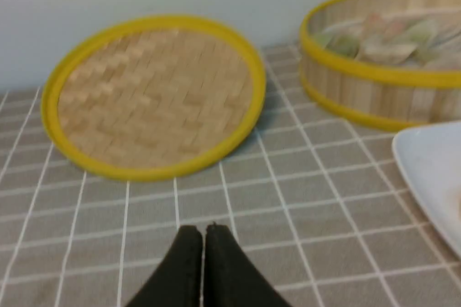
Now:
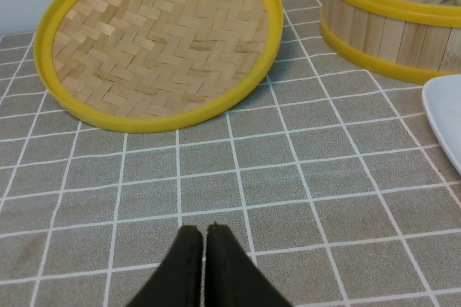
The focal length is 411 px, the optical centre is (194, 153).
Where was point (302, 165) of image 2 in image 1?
[289, 209]
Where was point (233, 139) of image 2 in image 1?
[226, 186]
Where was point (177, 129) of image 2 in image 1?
[174, 178]
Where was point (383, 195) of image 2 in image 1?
[362, 236]
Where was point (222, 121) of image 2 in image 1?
[216, 169]
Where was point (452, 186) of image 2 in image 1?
[423, 226]
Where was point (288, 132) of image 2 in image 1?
[276, 179]
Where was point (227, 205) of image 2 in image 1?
hidden
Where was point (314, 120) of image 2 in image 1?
[298, 167]
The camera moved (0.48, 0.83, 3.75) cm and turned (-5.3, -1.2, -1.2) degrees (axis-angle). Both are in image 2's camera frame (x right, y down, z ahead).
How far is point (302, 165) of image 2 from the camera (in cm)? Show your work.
Match in image 1: (289, 209)
Lens distortion: small
With the camera's turn undone = (289, 209) rotated by (5.3, 1.2, 1.2) degrees = (296, 173)
Shift in y = 173 - 165 = 8 px, too small to triangulate
Estimated depth ≈ 32.2 cm
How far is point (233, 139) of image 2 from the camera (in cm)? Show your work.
Match in image 1: (226, 186)
Lens distortion: small
With the camera's turn undone = (226, 186) rotated by (5.3, 1.2, 1.2) degrees = (234, 149)
Shift in y = 149 - 139 = 10 px
Pixels from centre = 149 - 153 = -4 px
Depth = (focal length × move down - pixels from centre × move ahead) / shift = (411 × 0.83 - (-4) × 3.75) / 10 = (341.13 - (-15)) / 10 = 356.13 / 10 = 35.6 cm
